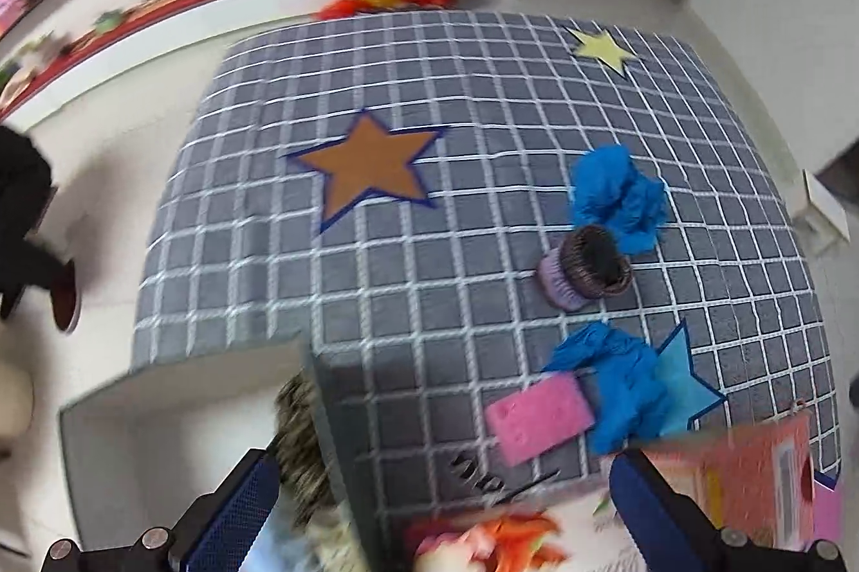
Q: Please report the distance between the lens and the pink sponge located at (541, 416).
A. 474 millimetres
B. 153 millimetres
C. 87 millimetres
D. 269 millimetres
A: D.
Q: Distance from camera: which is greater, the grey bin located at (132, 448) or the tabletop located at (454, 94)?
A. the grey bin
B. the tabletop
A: B.
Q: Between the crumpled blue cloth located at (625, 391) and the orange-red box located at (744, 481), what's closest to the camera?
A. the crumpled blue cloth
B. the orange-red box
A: B.
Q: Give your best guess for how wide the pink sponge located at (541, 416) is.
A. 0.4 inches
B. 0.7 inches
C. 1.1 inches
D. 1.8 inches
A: D.
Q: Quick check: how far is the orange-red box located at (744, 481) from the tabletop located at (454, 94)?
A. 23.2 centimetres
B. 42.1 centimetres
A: B.
